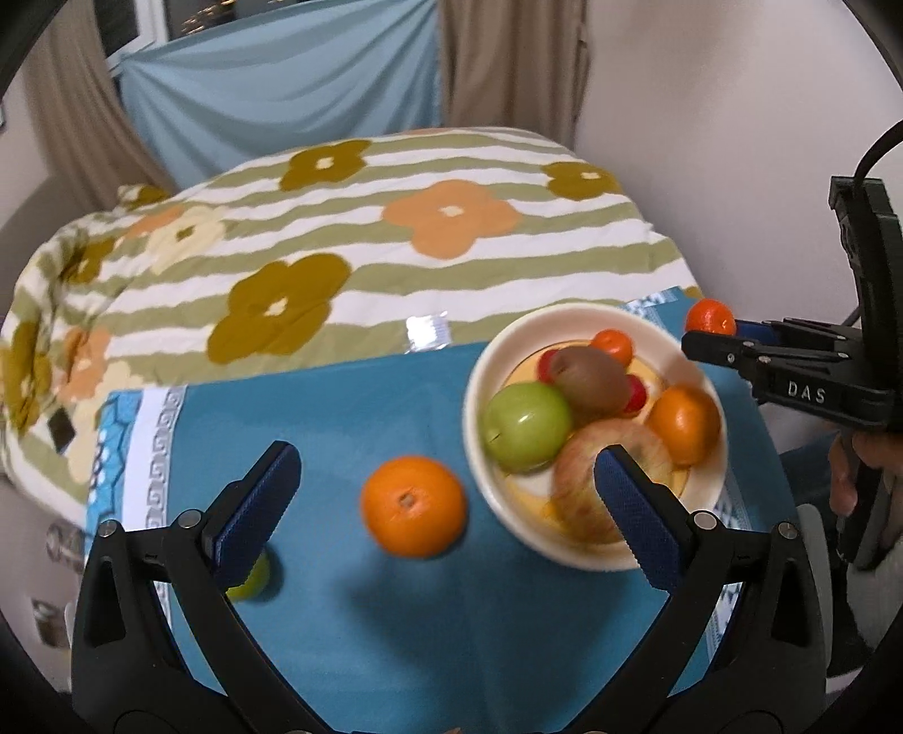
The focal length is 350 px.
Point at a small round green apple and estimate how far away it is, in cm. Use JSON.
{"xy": [525, 424], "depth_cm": 18.6}
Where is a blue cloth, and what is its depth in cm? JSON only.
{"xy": [311, 72], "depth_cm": 92.1}
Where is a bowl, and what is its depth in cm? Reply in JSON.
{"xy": [534, 332], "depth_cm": 25.9}
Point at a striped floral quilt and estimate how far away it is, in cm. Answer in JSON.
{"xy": [299, 258], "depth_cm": 62.0}
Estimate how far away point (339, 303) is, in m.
0.548
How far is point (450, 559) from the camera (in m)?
0.185
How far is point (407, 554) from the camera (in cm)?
16.4
